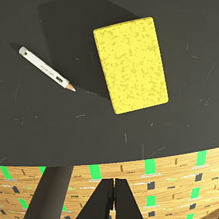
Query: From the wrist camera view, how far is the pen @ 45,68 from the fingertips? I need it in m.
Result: 0.169
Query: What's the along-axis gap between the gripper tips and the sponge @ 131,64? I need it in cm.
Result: 11.0
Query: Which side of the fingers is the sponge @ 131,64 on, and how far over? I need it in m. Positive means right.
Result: 0.011
